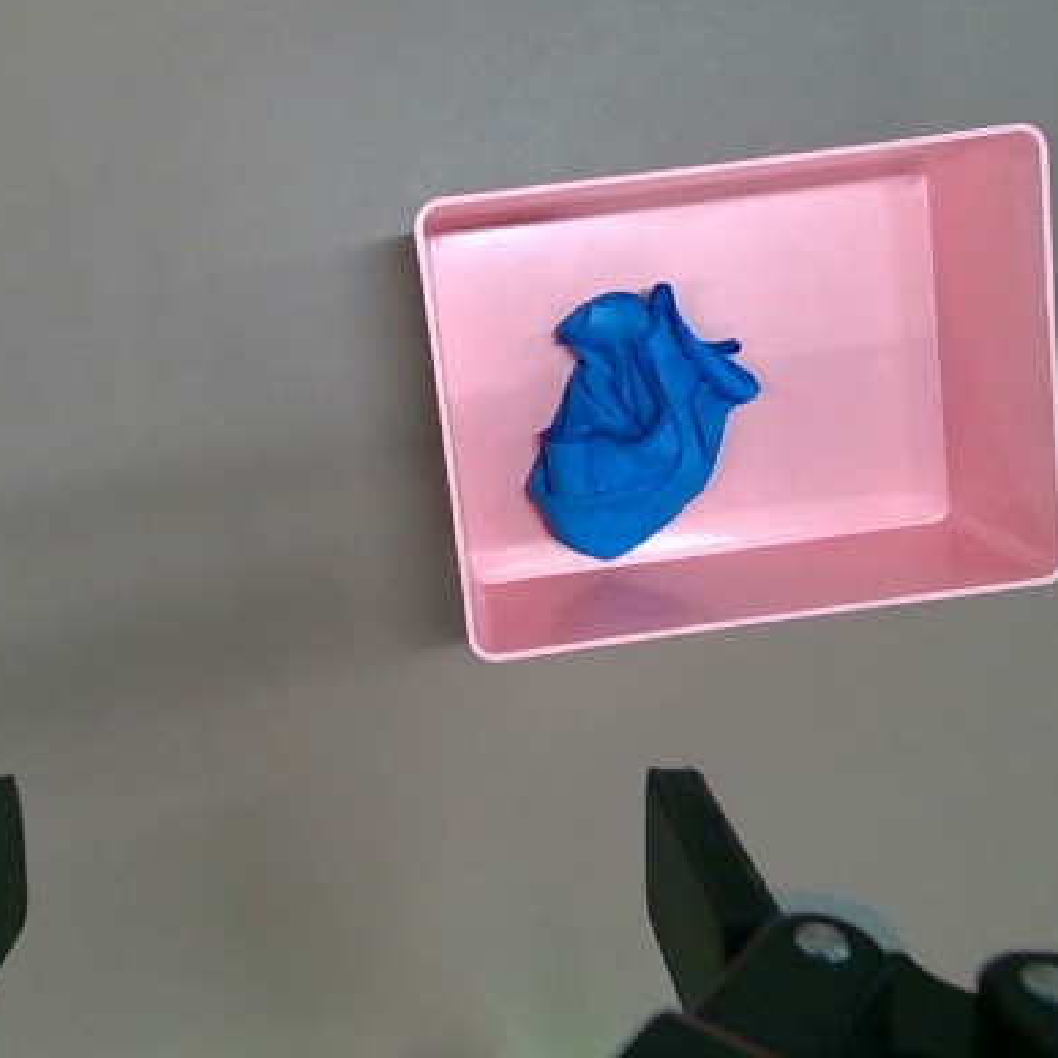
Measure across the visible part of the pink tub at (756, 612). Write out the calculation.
True size ≈ 33.1 cm
Opposite edges: (442, 433), (1056, 355)
Size in the image = √((1056 − 442)² + (433 − 355)²) = 619 px
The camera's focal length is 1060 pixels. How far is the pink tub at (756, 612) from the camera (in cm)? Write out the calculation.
Depth = focal length × true size ÷ size in the image = 1060 × 33.1 ÷ 619 = 56.7 cm
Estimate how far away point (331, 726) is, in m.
0.661
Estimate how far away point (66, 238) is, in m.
0.615
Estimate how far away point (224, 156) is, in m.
0.610
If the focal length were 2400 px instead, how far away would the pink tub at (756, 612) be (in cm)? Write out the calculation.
Depth = focal length × true size ÷ size in the image = 2400 × 33.1 ÷ 619 = 128.3 cm
